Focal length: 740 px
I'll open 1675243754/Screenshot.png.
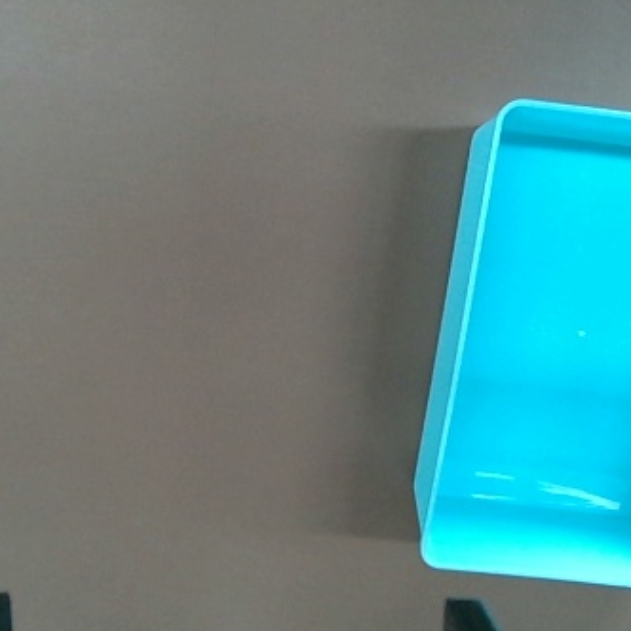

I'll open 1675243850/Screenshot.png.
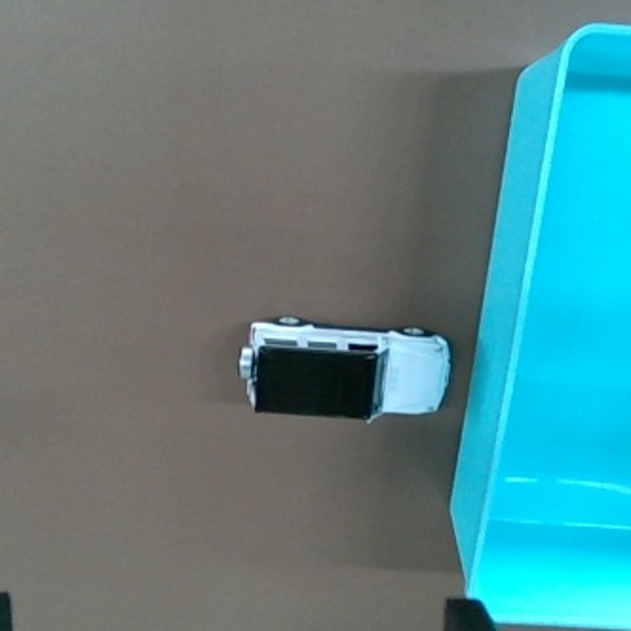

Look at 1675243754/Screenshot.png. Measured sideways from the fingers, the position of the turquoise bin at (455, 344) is 13.2 cm right.
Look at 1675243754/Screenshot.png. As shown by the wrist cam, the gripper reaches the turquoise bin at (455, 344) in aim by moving up.
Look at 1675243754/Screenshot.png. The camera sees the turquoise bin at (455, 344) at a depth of 50.7 cm.
